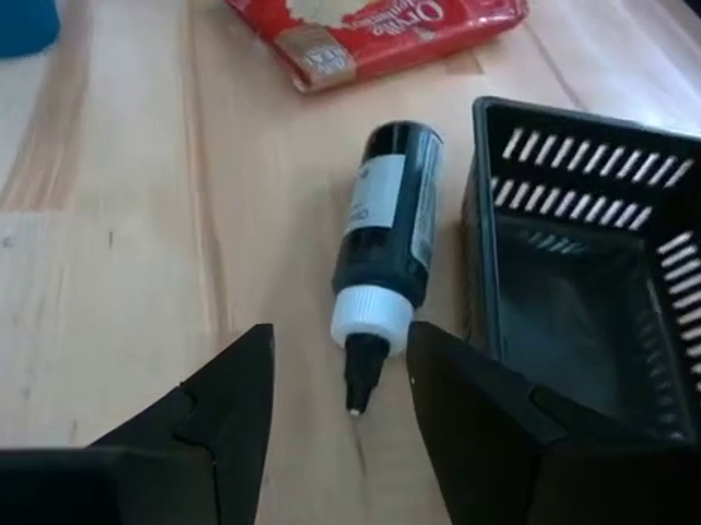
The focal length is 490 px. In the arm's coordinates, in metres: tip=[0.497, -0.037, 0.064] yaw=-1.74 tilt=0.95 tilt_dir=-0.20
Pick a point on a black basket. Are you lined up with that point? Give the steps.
Black basket: pixel (608, 285)
Going straight down, the gripper lands at: (326, 437)
Error right in the picture ≈ 0.124 m
Error up in the picture ≈ 0.067 m
Picture right, in the arm's axes = (cos(yaw), sin(yaw)) = (cos(-1.74), sin(-1.74)) = (-0.168, -0.986)
Picture up, in the arm's axes = (-sin(yaw), cos(yaw)) = (0.986, -0.168)
Move = error right · picture right + error up · picture up = 0.124 · (-0.168, -0.986) + 0.067 · (0.986, -0.168) = (0.045, -0.134) m
Target = tip + move = (0.497, -0.037) + (0.045, -0.134) = (0.542, -0.171) m
Length of the move = √(0.045² + (-0.134)²) = 0.141 m
Lined up (within 0.02 m)? 0.141 ≥ 0.02, so no
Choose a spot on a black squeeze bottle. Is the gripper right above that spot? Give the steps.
Black squeeze bottle: pixel (386, 239)
Going straight down, the gripper lands at: (326, 437)
Error right in the picture ≈ 0.019 m
Error up in the picture ≈ 0.059 m
Picture right, in the arm's axes = (cos(yaw), sin(yaw)) = (cos(-1.74), sin(-1.74)) = (-0.168, -0.986)
Picture up, in the arm's axes = (-sin(yaw), cos(yaw)) = (0.986, -0.168)
Move = error right · picture right + error up · picture up = 0.019 · (-0.168, -0.986) + 0.059 · (0.986, -0.168) = (0.055, -0.029) m
Target = tip + move = (0.497, -0.037) + (0.055, -0.029) = (0.552, -0.066) m
Length of the move = √(0.055² + (-0.029)²) = 0.062 m
Lined up (within 0.02 m)? 0.062 ≥ 0.02, so no
